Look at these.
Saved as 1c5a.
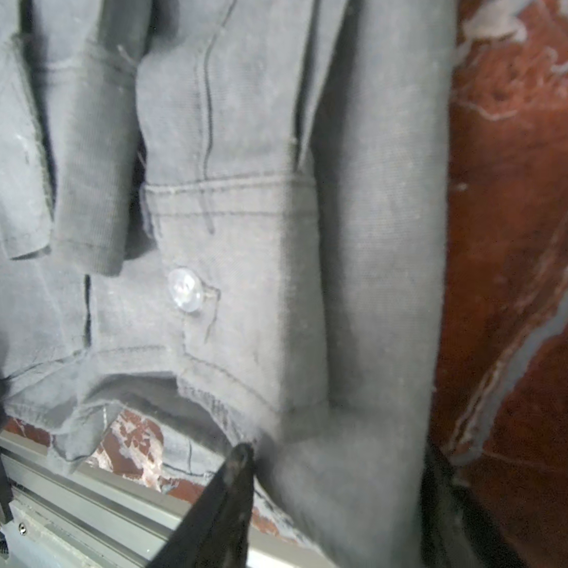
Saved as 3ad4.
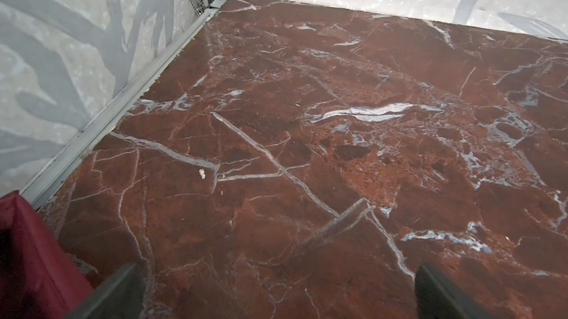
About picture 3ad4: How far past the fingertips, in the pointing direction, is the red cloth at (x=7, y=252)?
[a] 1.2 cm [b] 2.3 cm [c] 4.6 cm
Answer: [c] 4.6 cm
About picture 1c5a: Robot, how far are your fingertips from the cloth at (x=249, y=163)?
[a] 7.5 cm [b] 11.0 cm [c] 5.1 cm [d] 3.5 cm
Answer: [a] 7.5 cm
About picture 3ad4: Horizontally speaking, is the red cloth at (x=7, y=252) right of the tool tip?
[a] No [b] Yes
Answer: [a] No
